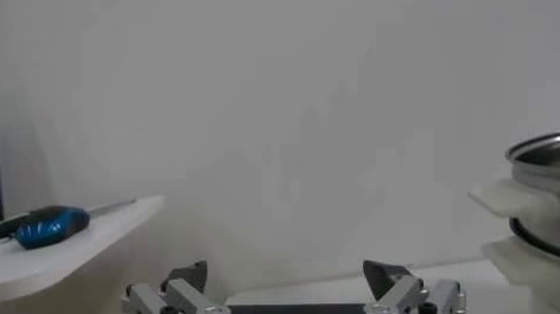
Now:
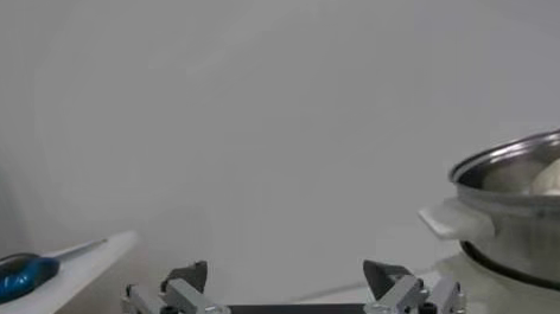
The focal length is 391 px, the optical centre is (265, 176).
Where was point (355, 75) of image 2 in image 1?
[400, 52]
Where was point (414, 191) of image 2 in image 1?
[450, 177]
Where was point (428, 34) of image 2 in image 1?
[482, 14]
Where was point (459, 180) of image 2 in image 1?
[519, 159]
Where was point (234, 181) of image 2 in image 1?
[265, 153]
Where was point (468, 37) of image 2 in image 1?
[523, 20]
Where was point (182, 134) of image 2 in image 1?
[215, 101]
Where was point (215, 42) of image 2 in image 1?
[257, 7]
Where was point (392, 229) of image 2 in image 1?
[422, 214]
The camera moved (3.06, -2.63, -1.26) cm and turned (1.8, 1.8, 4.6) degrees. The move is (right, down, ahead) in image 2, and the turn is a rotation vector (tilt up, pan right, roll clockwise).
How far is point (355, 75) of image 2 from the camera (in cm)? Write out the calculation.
Match in image 1: (400, 52)
Lens distortion: small
Without the rotation = (400, 52) rotated by (-1.8, -1.8, -4.6) degrees = (376, 57)
Disparity in x = 376 - 355 = 21 px
Pixels from centre = 376 - 265 = 111 px
Depth = (focal length * move right - pixels from centre * move ahead) / disparity = (391 * 3.06 - 111 * (-1.26)) / 21 = (1196.46 - (-139.86)) / 21 = 1336.32 / 21 = 63.6 cm
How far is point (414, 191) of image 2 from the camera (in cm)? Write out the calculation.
Match in image 1: (450, 177)
Lens distortion: small
Without the rotation = (450, 177) rotated by (-1.8, -1.8, -4.6) degrees = (435, 175)
Disparity in x = 435 - 414 = 21 px
Pixels from centre = 435 - 265 = 170 px
Depth = (focal length * move right - pixels from centre * move ahead) / disparity = (391 * 3.06 - 170 * (-1.26)) / 21 = (1196.46 - (-214.2)) / 21 = 1410.66 / 21 = 67.2 cm
